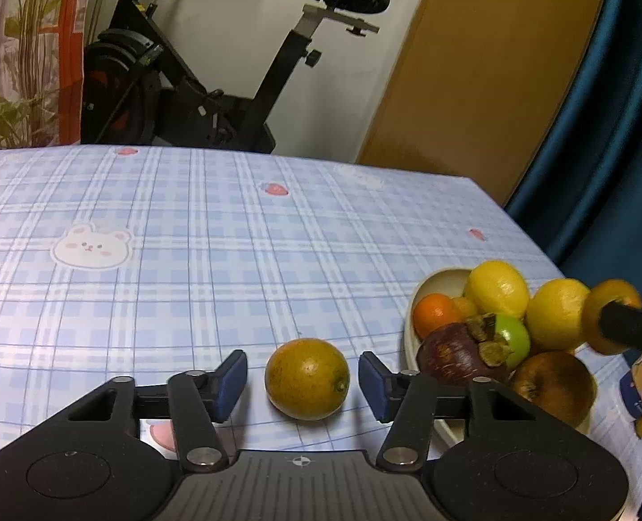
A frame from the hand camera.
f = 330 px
Going by depth from the camera, is the spot at pixel (569,259) the nearer one relative to the spot at pixel (261,248)? True or false?
=> False.
Going by depth from the camera, is the spot at pixel (503,161) the nearer one relative to the spot at pixel (124,308)? True or false?
=> False.
Going by depth from the camera, is the spot at pixel (270,225) the nearer one relative to the spot at pixel (573,202)? True or false?
=> True.
how far apart the spot at pixel (573,202) and the spot at pixel (503,161)
In metres, please. Digits only.
=> 0.168
I'm wondering how far the spot at pixel (270,225) is from the spot at pixel (457,462). In metres, please. Digits only.
=> 0.216
Report the depth value at the spot at pixel (457,462). In metres, please. Digits only.
=> 0.052
